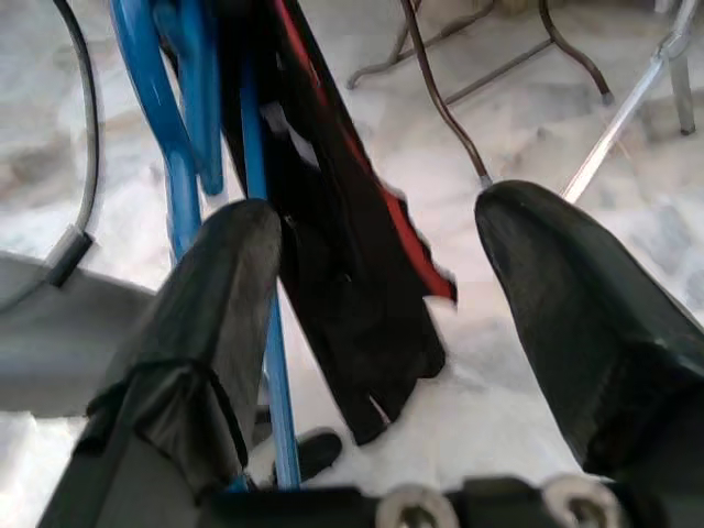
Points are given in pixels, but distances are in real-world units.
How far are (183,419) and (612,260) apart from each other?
0.216ft

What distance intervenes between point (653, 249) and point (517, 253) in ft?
3.209

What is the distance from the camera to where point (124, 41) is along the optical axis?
14.4cm

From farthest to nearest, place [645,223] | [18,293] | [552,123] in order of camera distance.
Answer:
[552,123] → [645,223] → [18,293]

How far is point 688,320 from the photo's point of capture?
0.061m

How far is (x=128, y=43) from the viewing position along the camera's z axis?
0.471 ft

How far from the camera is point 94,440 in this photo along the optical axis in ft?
0.190

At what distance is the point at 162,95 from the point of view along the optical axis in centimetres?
15.1

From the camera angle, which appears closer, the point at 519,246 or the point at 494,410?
the point at 519,246

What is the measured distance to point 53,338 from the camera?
24.8 cm

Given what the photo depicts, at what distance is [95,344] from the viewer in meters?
0.265

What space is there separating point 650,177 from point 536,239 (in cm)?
112.0

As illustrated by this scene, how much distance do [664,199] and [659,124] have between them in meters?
0.258

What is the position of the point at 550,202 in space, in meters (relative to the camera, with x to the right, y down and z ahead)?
(0.036, -0.010, 0.081)

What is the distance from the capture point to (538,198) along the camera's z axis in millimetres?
83

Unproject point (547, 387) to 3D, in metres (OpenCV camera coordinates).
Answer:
(0.034, 0.023, 0.078)

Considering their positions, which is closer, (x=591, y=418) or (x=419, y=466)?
(x=591, y=418)

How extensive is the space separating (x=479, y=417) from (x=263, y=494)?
78.6 centimetres

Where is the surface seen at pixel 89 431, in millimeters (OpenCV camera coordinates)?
(-36, 24, 60)

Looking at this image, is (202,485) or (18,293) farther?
(18,293)

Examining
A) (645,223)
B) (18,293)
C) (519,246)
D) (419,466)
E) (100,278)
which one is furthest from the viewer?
(645,223)

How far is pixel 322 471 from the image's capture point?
0.753 metres

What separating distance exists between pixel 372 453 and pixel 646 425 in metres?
0.774
